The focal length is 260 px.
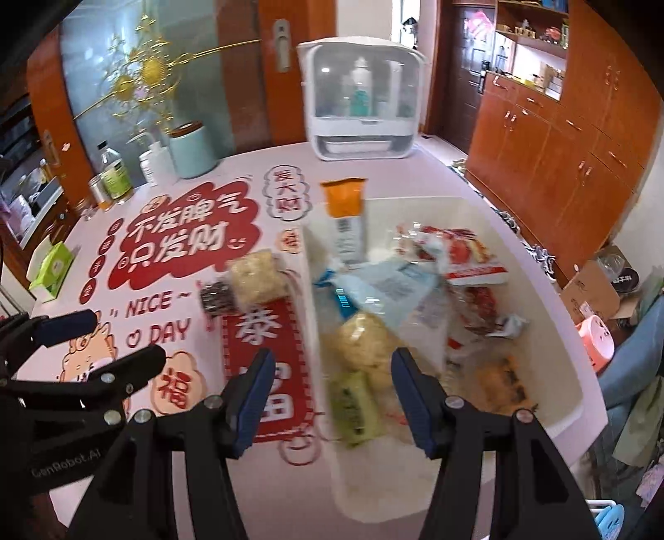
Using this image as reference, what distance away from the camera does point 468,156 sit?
177.4cm

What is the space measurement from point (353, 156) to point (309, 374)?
0.490 m

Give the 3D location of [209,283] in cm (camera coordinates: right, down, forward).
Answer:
(-17.6, -0.3, 33.2)

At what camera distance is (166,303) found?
1.022 ft

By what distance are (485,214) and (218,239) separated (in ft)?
1.654

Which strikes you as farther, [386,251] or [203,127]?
[203,127]

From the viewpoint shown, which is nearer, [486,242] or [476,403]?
[476,403]

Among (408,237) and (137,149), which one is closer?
(408,237)

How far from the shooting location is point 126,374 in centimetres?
9.0

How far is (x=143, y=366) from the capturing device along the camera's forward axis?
10.5cm

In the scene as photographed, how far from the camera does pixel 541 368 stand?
0.197m

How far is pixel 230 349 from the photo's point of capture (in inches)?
10.79

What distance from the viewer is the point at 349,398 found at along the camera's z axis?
20.8 cm

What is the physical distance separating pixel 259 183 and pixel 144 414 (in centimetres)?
51.0

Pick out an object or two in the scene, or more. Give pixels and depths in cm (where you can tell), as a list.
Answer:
- white bin (531, 294): 21.6 cm
- upright orange-topped packet (344, 207): 27.7 cm
- teal canister (193, 151): 48.4 cm
- green tissue box (51, 265)
- white clear-fronted box (361, 99)
- grey-blue bag (394, 287): 24.9 cm

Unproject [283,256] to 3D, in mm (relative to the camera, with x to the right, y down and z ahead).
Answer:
(-71, -43, 362)

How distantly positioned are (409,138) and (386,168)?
0.344 ft

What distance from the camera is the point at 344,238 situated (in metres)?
0.303
